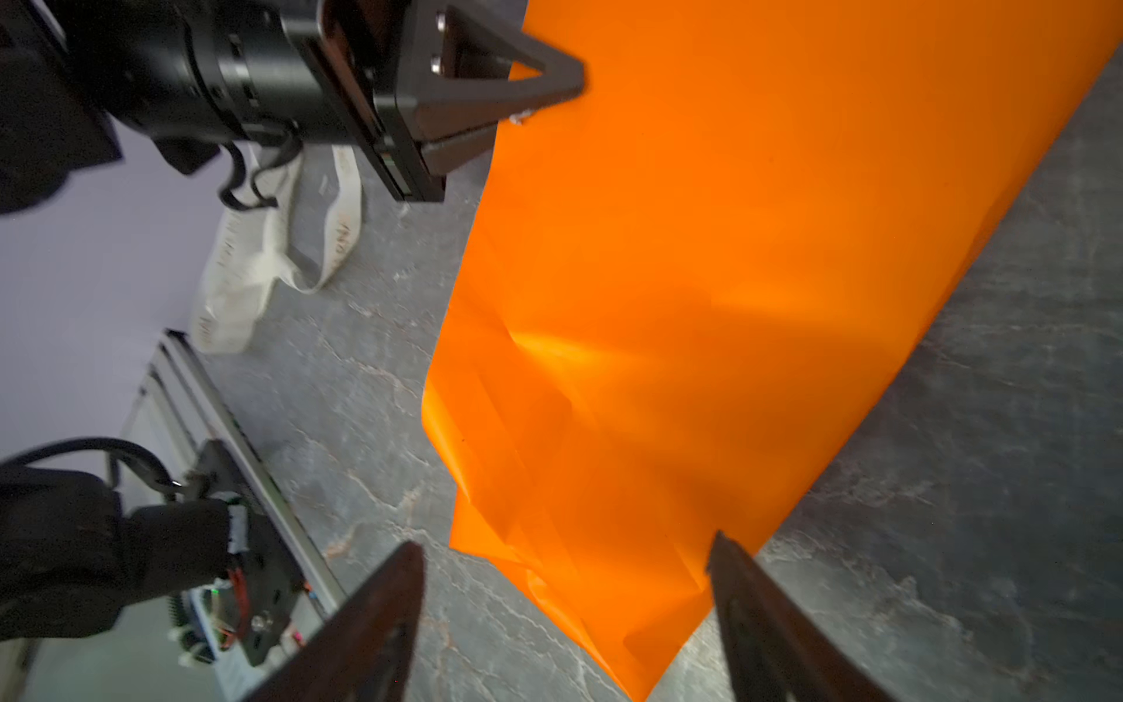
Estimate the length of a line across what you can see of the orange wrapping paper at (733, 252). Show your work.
True span ≈ 17.3 cm
Edges: (532, 117), (900, 365)
Span in the image = √((900 - 532)² + (365 - 117)²) = 444 px
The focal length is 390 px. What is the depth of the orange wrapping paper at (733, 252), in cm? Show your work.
Distance = focal length · true span / span in the image = 390 · 17.3 / 444 = 15.2 cm
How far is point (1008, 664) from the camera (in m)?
0.124
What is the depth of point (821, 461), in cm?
13.5
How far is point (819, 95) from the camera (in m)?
0.141
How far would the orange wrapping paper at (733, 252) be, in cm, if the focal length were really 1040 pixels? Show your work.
Distance = focal length · true span / span in the image = 1040 · 17.3 / 444 = 40.5 cm
